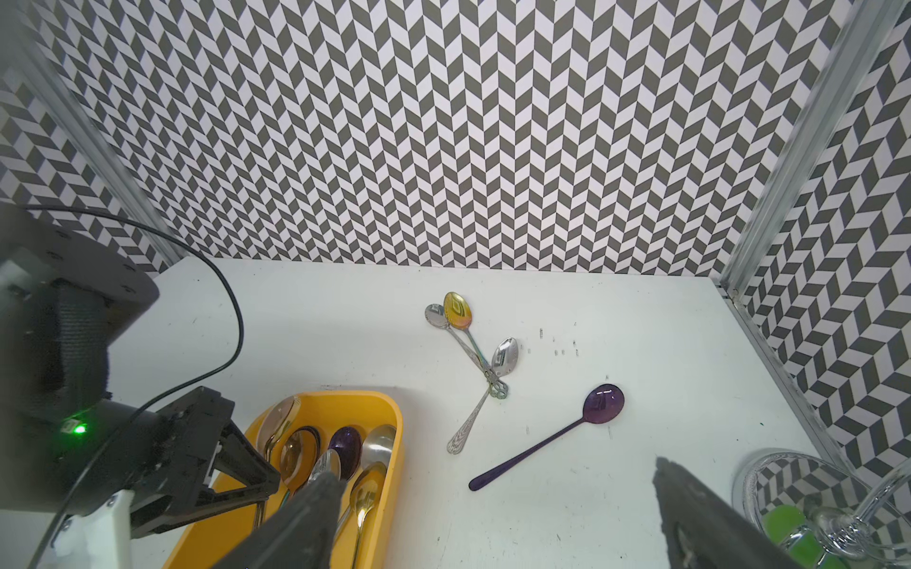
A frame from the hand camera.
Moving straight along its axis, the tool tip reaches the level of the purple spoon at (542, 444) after 7.9 in.
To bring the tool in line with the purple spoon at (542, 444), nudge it right.
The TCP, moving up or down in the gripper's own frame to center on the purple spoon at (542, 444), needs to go 8.9 in down.
